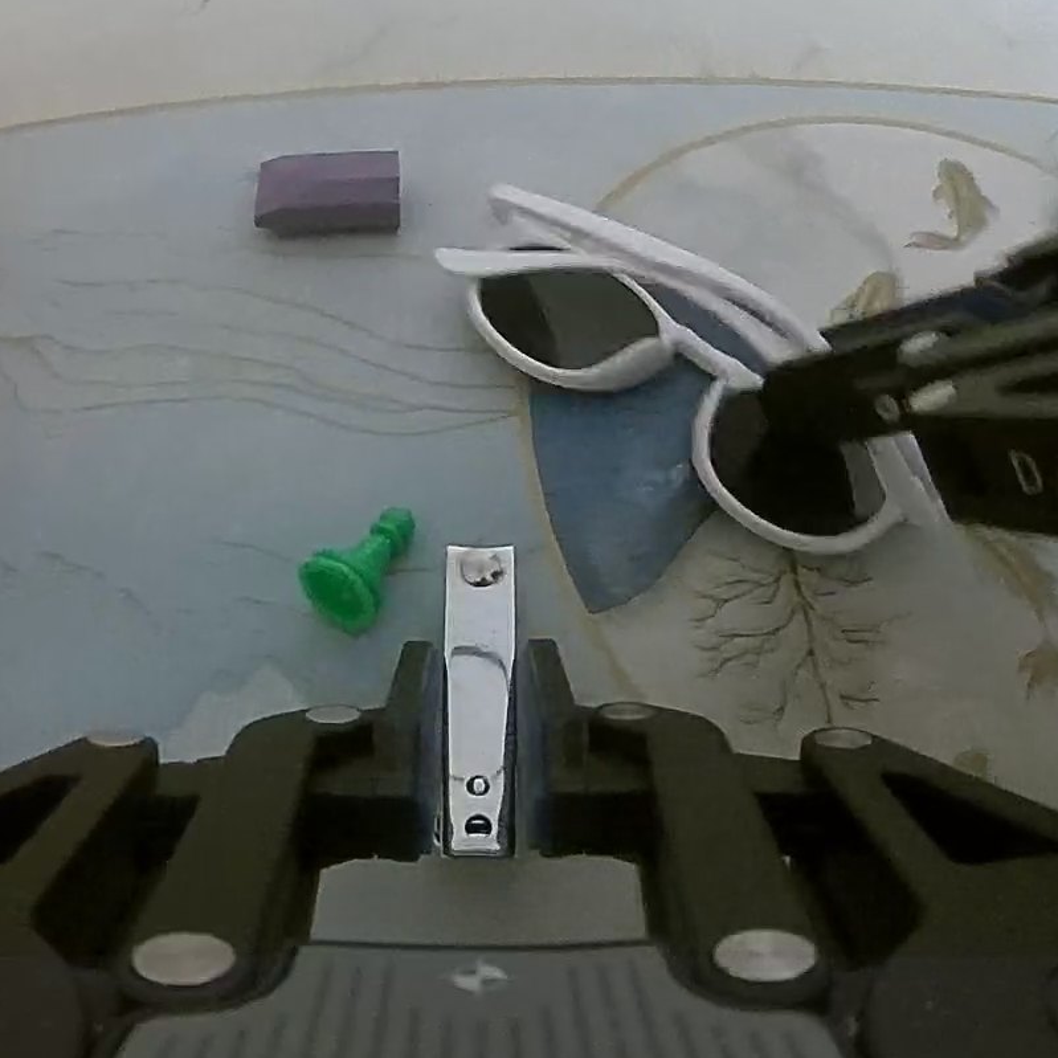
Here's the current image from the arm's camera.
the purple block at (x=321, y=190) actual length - 3.6 cm
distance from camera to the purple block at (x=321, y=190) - 24.0 cm
